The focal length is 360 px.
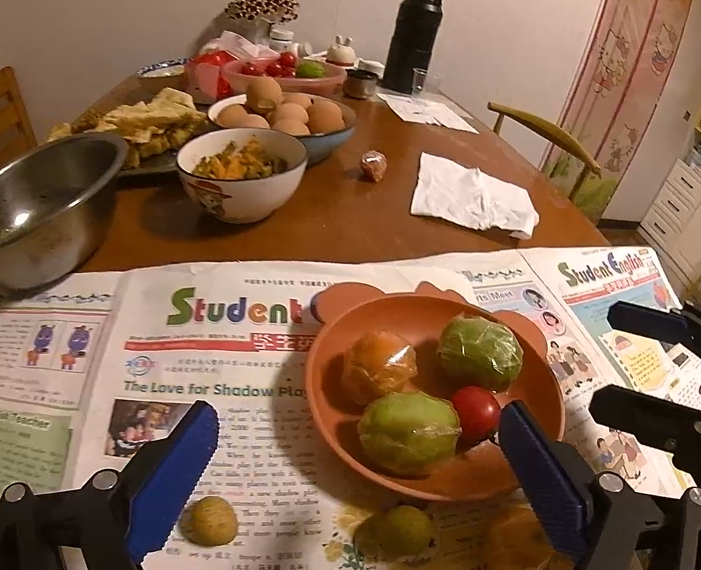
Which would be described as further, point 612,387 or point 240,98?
point 240,98

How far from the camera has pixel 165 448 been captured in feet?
0.27

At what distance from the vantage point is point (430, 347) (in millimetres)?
233

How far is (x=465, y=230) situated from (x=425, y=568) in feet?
1.02

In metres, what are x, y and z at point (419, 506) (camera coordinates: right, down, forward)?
(0.036, 0.115, 0.162)

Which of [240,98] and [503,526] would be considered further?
[240,98]

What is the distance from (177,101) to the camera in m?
0.43

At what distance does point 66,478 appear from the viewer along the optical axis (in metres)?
0.13

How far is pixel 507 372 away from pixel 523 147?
5.498 ft

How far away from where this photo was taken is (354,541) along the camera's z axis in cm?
14.5

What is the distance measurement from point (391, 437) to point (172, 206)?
0.962 ft

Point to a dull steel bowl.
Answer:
(32,209)

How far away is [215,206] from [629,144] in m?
2.46

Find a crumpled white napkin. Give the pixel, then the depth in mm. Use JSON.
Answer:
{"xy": [472, 200], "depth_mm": 405}

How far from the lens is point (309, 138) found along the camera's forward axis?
352 mm

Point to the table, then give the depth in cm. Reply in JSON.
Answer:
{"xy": [345, 221], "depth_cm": 33.8}

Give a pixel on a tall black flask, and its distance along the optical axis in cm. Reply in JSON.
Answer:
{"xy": [412, 38], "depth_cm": 67.9}

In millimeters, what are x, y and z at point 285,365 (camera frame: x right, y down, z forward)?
(-40, 48, 214)

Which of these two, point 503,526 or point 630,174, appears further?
point 630,174

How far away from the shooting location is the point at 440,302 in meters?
0.24

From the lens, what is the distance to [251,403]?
7.55 inches
